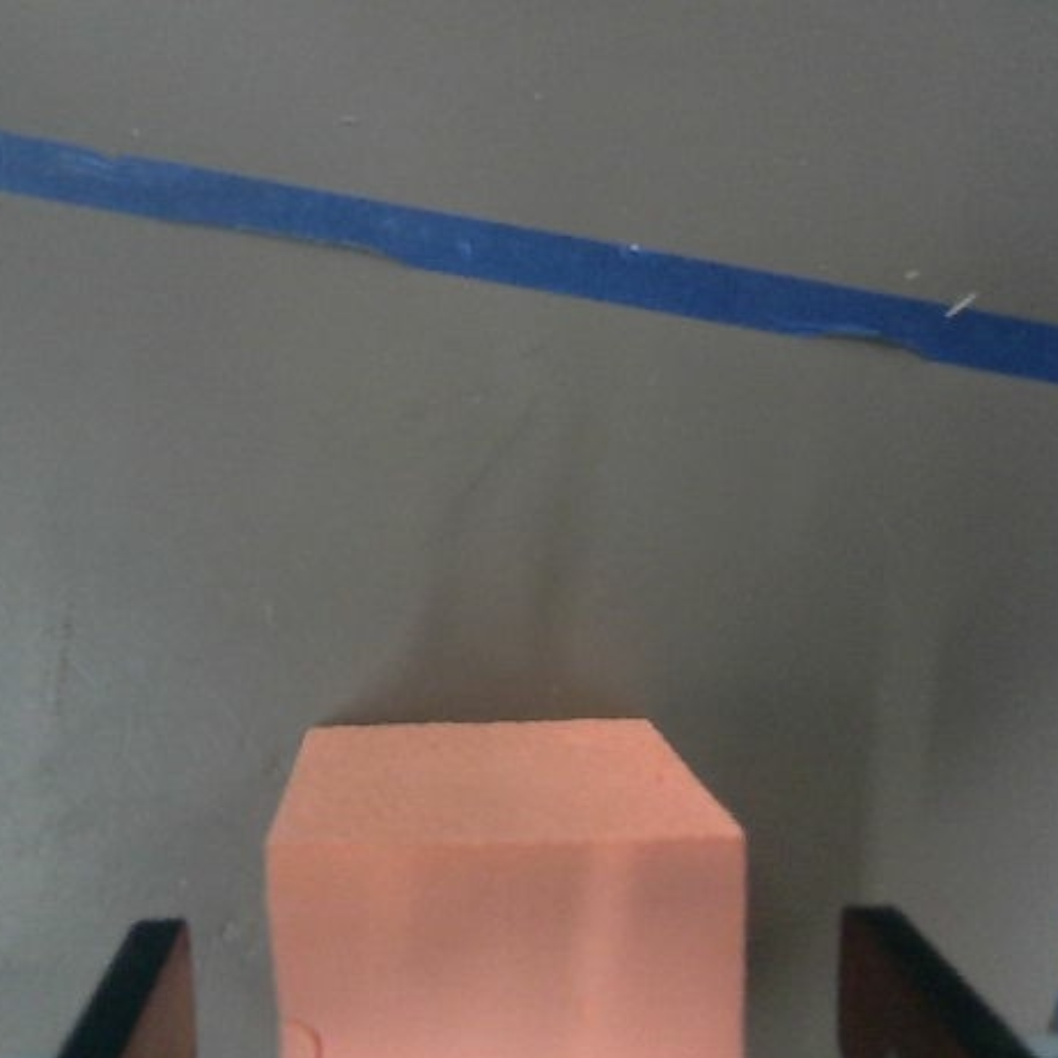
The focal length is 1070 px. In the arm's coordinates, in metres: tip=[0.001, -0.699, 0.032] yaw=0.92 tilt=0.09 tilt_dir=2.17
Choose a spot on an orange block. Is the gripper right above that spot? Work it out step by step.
Orange block: pixel (508, 900)
Where the gripper would land: (508, 938)
Error right in the picture ≈ -0.003 m
Error up in the picture ≈ 0.015 m
Picture right, in the arm's axes = (cos(yaw), sin(yaw)) = (cos(0.92), sin(0.92)) = (0.606, 0.796)
Picture up, in the arm's axes = (-sin(yaw), cos(yaw)) = (-0.796, 0.606)
Move = error right · picture right + error up · picture up = -0.003 · (0.606, 0.796) + 0.015 · (-0.796, 0.606) = (-0.014, 0.007) m
Goal = tip + move = (0.001, -0.699) + (-0.014, 0.007) = (-0.013, -0.692) m
Distance to move = √((-0.014)² + 0.007²) = 0.016 m
Lined up (within 0.02 m)? 0.016 < 0.02, so yes
